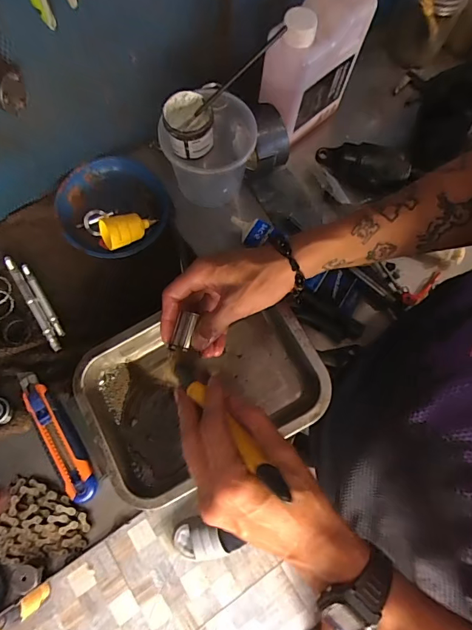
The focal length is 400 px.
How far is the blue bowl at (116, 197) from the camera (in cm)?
52.8
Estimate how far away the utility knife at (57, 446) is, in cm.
45.0
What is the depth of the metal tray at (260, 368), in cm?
44.7
